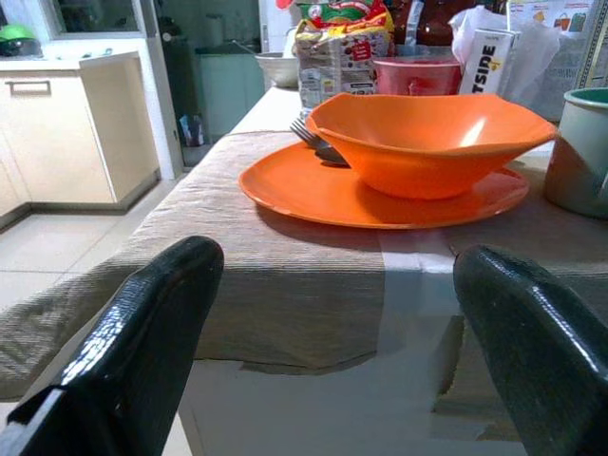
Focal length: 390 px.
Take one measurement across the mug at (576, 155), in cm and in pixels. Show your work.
Physical size ~ 9.7 cm
Endpoints: (576, 89), (576, 211)
Size in pixels = 211 - 89 = 122 px
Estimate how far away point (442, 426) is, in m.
0.324
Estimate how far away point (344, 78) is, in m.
0.568
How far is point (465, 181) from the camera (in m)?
0.269
